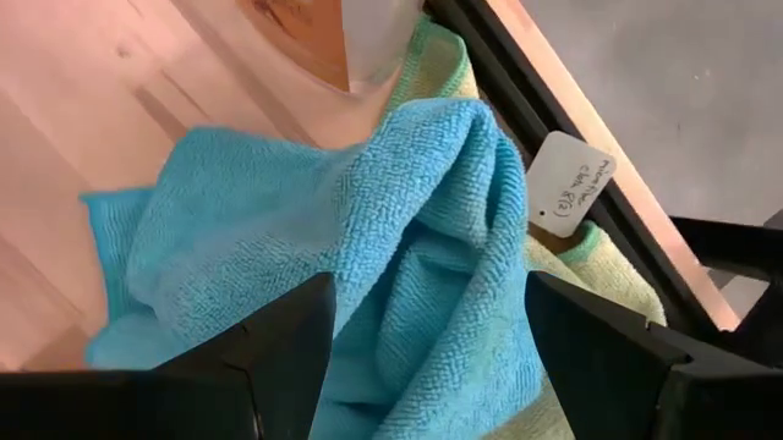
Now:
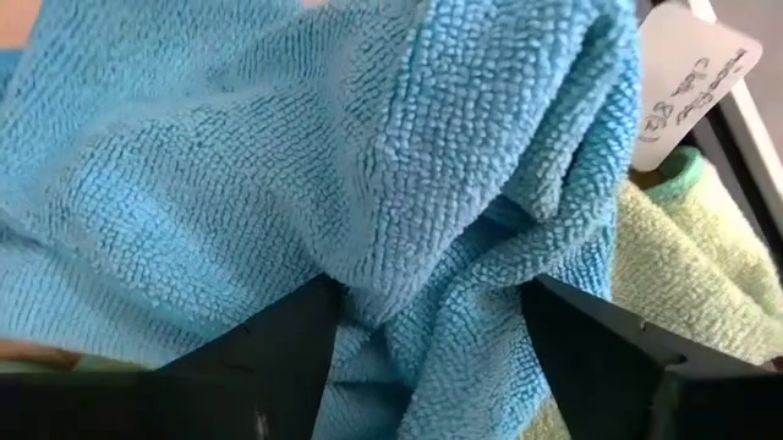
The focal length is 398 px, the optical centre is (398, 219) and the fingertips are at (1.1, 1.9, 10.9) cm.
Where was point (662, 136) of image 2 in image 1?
[571, 213]
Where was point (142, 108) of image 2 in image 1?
[219, 223]
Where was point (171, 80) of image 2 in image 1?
[239, 204]
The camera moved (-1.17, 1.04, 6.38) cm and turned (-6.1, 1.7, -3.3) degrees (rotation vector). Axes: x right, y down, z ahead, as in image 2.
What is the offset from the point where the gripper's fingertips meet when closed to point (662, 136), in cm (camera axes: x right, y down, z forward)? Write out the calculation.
Same point in image 1: (571, 213)
Lens distortion: small
Corrected for the turn = (571, 213) rotated by (6.1, -1.7, 3.3) degrees = (559, 180)
Parallax in x = 559 - 662 = -103 px
Pixels from centre = 559 - 398 = 161 px
Depth = (focal length * move right - pixels from centre * move ahead) / parallax = (398 * (-1.17) - 161 * 6.38) / (-103) = (-465.66 - 1027.18) / (-103) = -1492.84 / (-103) = 14.5 cm
Right of the camera = (x - centre x) * depth / focal length = (662 - 398) * 14.5 / 398 = 9.6 cm
Down from the camera = (y - centre y) * depth / focal length = (136 - 219) * 14.5 / 398 = -3.0 cm
Offset = (right, down, depth) - fingertips = (9.6, -3.0, 14.5) - (1.1, 1.9, 10.9) = (8.5, -4.9, 3.6) cm
Would the fingertips close on that exact spot? no
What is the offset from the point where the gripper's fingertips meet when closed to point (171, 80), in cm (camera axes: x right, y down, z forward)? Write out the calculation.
Same point in image 1: (239, 204)
Lens distortion: small
Corrected for the turn = (239, 204) rotated by (6.1, -1.7, 3.3) degrees = (226, 151)
Parallax in y = 151 - 80 = 71 px
Pixels from centre = 151 - 219 = -68 px
Depth = (focal length * move down - pixels from centre * move ahead) / parallax = (398 * 1.04 - (-68) * 6.38) / 71 = (413.92 - (-433.84)) / 71 = 847.76 / 71 = 11.9 cm
Right of the camera = (x - centre x) * depth / focal length = (171 - 398) * 11.9 / 398 = -6.8 cm
Down from the camera = (y - centre y) * depth / focal length = (80 - 219) * 11.9 / 398 = -4.2 cm
Offset = (right, down, depth) - fingertips = (-6.8, -4.2, 11.9) - (1.1, 1.9, 10.9) = (-7.9, -6.1, 1.0) cm
Would the fingertips close on that exact spot? no
